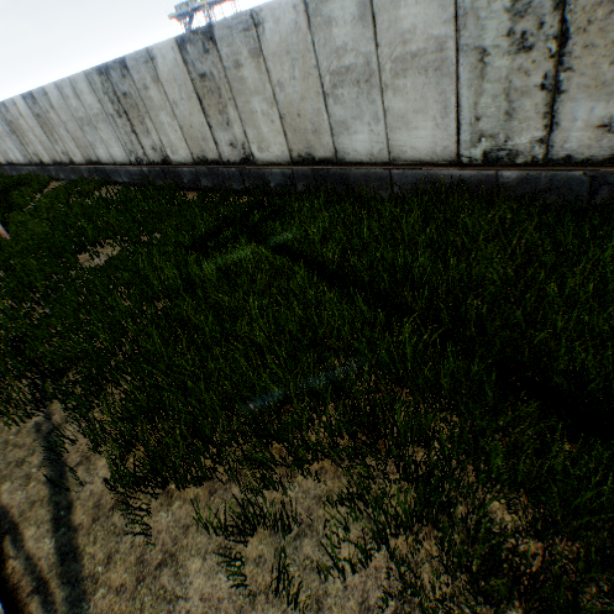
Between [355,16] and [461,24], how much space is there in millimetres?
1653

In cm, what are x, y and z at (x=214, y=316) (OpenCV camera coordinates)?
(-149, 15, 619)

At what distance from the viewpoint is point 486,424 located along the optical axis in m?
3.91

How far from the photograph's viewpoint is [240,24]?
7.45 meters

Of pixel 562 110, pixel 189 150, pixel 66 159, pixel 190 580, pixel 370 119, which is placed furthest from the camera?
pixel 66 159

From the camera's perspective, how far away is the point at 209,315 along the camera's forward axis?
5.71m

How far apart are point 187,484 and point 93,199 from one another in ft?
35.1

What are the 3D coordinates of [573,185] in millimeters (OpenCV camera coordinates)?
(3803, -1744, 6040)

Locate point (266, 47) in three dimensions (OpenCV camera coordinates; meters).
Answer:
(-0.80, -4.92, 7.46)

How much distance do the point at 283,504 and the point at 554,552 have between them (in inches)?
85.6

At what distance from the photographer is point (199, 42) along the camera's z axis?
27.1ft

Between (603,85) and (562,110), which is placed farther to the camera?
(562,110)

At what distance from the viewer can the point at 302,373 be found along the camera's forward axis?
4.96 metres

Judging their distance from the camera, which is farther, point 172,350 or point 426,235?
point 426,235

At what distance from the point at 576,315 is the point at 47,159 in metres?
21.2

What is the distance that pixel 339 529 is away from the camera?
3.69m

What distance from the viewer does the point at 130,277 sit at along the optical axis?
8.00 m

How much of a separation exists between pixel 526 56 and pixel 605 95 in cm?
107

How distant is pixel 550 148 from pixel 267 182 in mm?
5905

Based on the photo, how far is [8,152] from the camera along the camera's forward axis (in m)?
20.5

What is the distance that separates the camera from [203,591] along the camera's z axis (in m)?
3.52

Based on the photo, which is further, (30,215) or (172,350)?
(30,215)

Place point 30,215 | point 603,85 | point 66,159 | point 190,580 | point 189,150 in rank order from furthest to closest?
point 66,159
point 30,215
point 189,150
point 603,85
point 190,580
